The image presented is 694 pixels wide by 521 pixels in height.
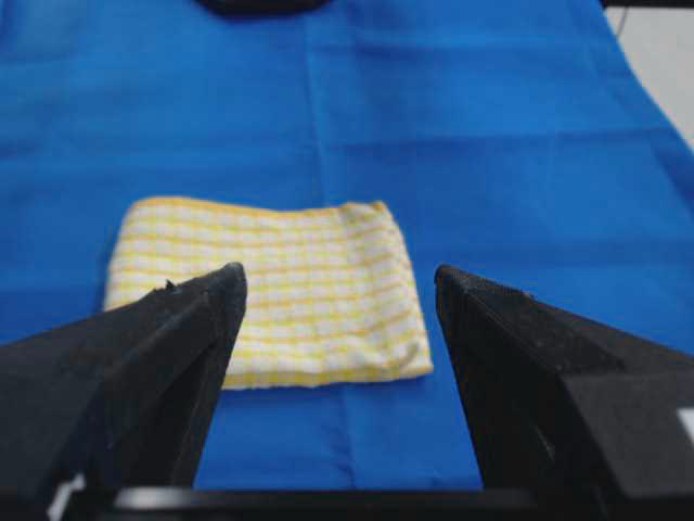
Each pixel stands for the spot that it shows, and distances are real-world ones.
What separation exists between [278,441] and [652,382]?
0.302m

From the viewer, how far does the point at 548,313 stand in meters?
0.110

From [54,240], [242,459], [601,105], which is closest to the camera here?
[242,459]

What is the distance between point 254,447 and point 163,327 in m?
0.272

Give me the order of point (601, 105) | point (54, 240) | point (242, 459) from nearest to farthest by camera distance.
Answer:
point (242, 459) → point (54, 240) → point (601, 105)

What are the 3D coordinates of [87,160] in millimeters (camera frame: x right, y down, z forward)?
(-188, -76, 517)

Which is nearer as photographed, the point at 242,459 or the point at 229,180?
the point at 242,459

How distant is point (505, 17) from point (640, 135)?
0.626 feet

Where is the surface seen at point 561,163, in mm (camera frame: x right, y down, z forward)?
(174, -75, 526)

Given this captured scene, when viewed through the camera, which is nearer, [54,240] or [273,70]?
[54,240]

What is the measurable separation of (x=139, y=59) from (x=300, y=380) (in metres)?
0.361

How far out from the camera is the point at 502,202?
0.497 meters

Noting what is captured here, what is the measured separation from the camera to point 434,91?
22.99 inches

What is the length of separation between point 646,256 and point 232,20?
419mm

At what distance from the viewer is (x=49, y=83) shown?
57.7 cm

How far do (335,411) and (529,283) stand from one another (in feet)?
0.526

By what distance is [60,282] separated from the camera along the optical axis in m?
0.429

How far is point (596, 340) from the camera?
3.76 inches

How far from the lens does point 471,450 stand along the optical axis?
0.364 meters

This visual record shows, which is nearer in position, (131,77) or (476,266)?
(476,266)

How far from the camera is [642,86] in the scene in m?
0.607

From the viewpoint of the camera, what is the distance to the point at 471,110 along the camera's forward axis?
56.9 centimetres

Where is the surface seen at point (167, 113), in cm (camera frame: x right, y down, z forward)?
(-13.7, -12.1, 55.9)
